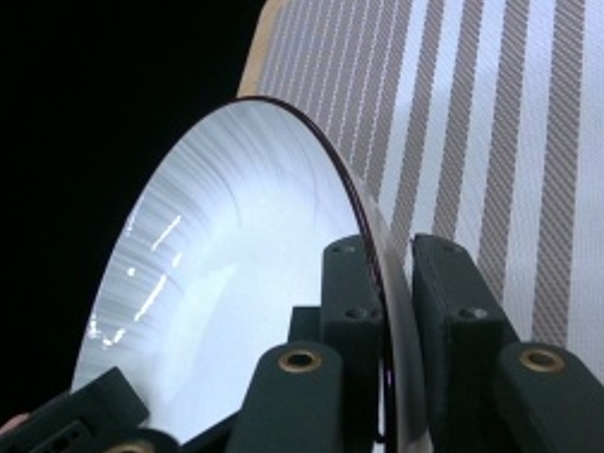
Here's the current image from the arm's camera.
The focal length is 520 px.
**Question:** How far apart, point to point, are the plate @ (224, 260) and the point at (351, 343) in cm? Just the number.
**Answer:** 13

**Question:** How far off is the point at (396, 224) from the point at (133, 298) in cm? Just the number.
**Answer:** 11

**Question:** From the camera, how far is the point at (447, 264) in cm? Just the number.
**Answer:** 9

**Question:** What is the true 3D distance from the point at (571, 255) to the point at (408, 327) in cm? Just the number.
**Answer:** 9

